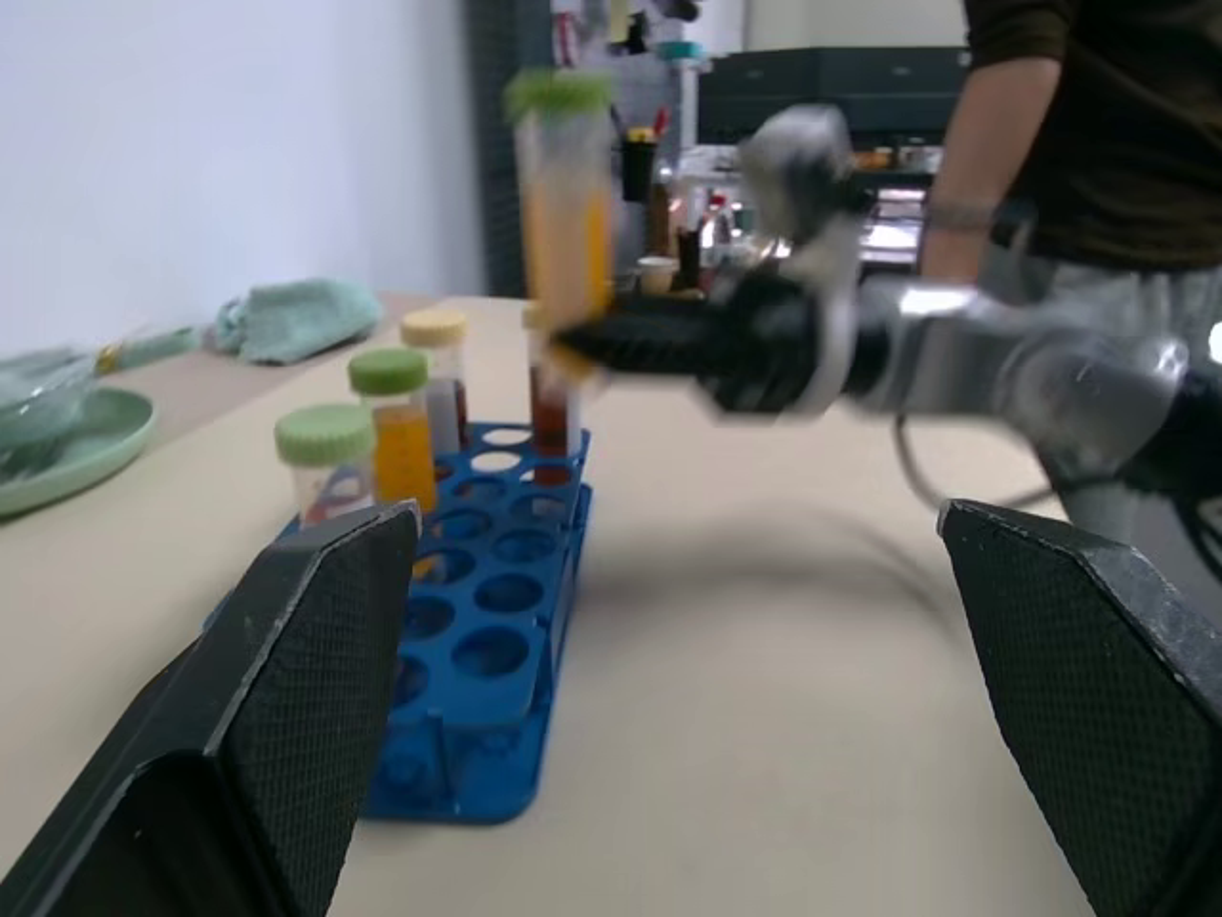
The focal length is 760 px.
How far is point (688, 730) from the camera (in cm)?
30.0
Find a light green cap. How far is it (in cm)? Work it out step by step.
Position in the image: (329, 434)
Edge pixels: (275, 436), (375, 436)
Span in pixels = 375 - 275 = 100 px
Physical span: about 3.3 cm
Depth = focal length * physical span / span in pixels = 760 * 3.3 / 100 = 25.1 cm
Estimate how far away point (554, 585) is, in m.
0.300
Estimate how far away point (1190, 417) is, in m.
0.304
